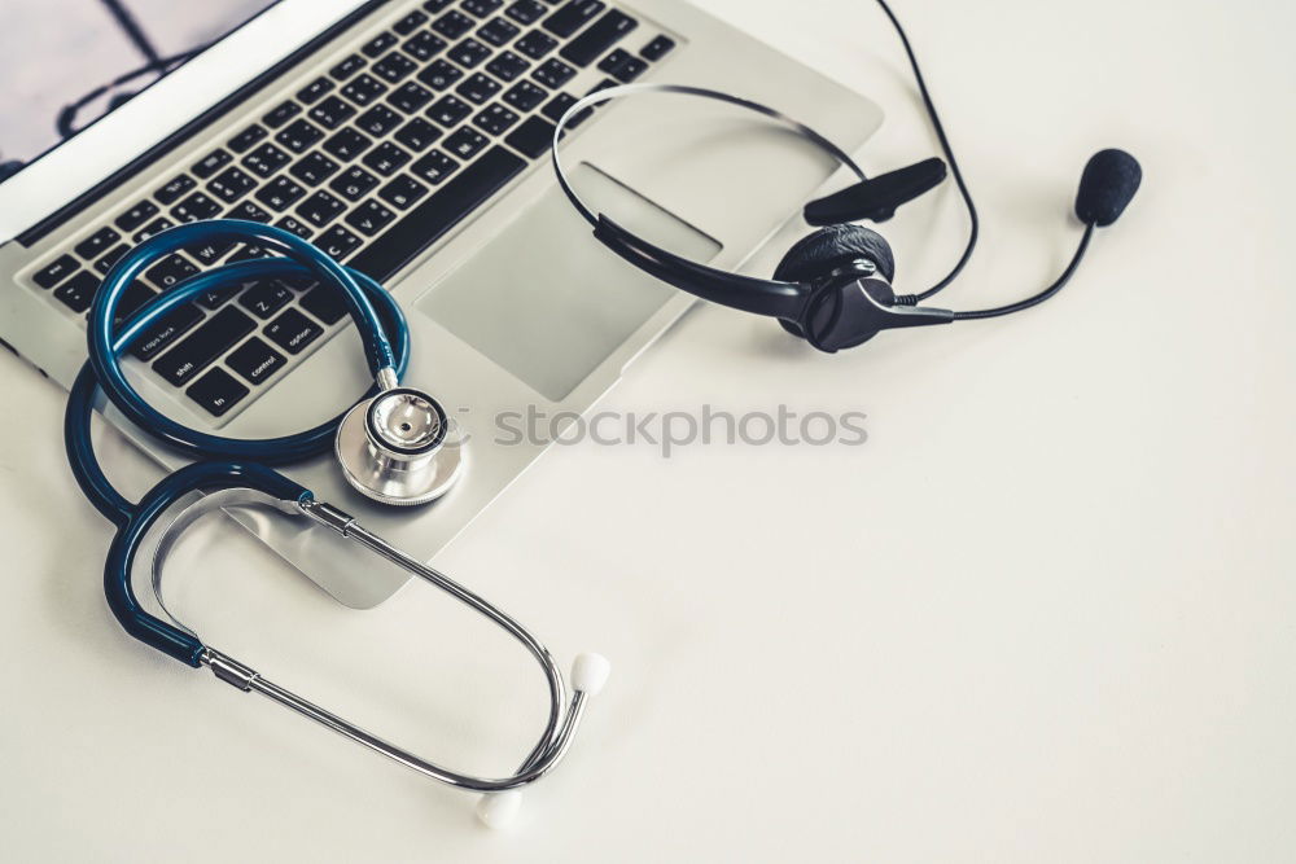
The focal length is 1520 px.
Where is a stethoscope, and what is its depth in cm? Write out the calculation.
Location: (240, 474)
Endpoints: (115, 267), (541, 775)
Span in pixels = sqrt((541 - 115)^2 + (775 - 267)^2) = 663 px
Real span: about 26.9 cm
Distance from the camera = focal length * real span / span in pixels = 1520 * 26.9 / 663 = 61.7 cm
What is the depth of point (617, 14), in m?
0.791
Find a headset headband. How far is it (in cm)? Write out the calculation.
Location: (679, 266)
Endpoints: (568, 108), (804, 307)
Span in pixels = sqrt((804 - 568)^2 + (307 - 108)^2) = 309 px
Real span: about 13.2 cm
Distance from the camera = focal length * real span / span in pixels = 1520 * 13.2 / 309 = 64.9 cm
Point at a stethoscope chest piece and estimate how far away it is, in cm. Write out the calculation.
Location: (399, 447)
Endpoints: (337, 430), (463, 464)
Span in pixels = sqrt((463 - 337)^2 + (464 - 430)^2) = 131 px
Real span: about 5.3 cm
Distance from the camera = focal length * real span / span in pixels = 1520 * 5.3 / 131 = 61.5 cm
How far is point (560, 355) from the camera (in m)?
0.681
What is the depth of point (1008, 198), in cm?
76.2
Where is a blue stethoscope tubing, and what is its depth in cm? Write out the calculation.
Location: (192, 441)
Endpoints: (106, 596), (293, 235)
Span in pixels = sqrt((293 - 106)^2 + (596 - 235)^2) = 407 px
Real span: about 16.6 cm
Distance from the camera = focal length * real span / span in pixels = 1520 * 16.6 / 407 = 62.0 cm
